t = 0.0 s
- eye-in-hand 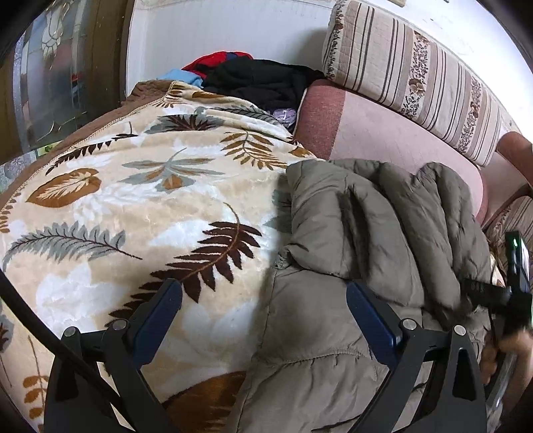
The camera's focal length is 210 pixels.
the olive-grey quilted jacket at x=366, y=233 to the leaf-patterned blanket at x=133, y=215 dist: 26.6 centimeters
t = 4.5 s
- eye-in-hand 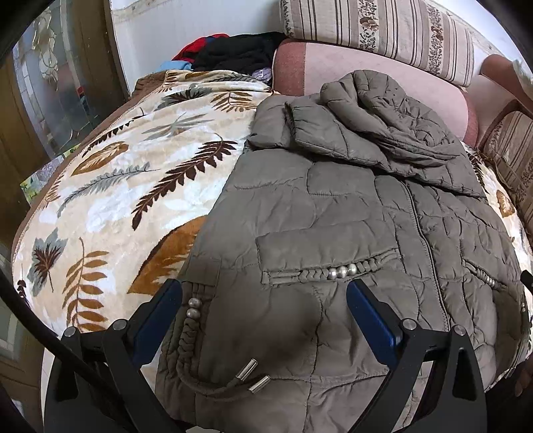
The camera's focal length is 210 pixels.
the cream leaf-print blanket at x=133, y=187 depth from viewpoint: 28.0 centimeters
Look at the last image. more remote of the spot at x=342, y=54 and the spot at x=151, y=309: the spot at x=342, y=54
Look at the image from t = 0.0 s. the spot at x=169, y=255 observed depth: 19.4 centimeters
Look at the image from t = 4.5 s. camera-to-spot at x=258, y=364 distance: 12.4 centimeters
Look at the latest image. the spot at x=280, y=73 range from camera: 52.4 centimeters
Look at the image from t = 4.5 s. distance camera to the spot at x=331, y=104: 28.3 centimeters
